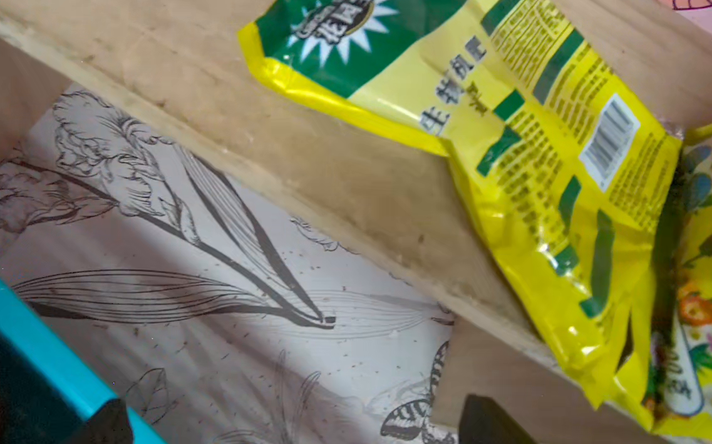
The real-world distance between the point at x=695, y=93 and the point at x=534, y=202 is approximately 15.9 centimeters.
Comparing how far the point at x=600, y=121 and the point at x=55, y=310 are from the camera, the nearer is the point at x=600, y=121.
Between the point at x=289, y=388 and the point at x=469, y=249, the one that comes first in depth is the point at x=469, y=249.
